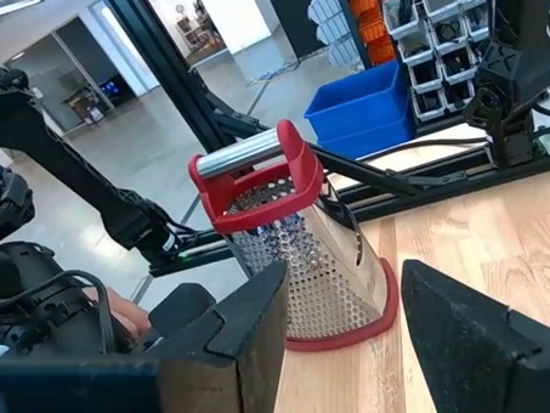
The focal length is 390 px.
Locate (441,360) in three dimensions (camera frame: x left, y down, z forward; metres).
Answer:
(-0.035, 0.032, 0.078)

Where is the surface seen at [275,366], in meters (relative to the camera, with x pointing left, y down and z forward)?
(0.000, 0.035, 0.086)

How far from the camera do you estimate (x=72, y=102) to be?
5117mm

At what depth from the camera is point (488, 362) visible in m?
0.061

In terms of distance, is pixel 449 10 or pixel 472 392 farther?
pixel 449 10

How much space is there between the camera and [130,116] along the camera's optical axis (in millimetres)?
5448

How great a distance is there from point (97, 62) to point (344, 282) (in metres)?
5.480

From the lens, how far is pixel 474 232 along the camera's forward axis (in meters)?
0.458

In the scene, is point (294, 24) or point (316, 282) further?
point (294, 24)

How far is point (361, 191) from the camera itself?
23.47 inches

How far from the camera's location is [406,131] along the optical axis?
201.5 cm

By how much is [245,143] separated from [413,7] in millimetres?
1816

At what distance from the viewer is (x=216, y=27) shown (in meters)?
4.910

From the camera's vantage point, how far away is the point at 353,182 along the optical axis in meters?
0.643

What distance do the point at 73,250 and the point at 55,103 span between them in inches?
99.62

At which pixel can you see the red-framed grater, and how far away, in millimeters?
(284, 236), 374 millimeters

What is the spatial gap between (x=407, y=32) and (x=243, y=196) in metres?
1.758

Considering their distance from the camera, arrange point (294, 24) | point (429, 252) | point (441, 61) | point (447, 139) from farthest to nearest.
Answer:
point (294, 24), point (441, 61), point (447, 139), point (429, 252)
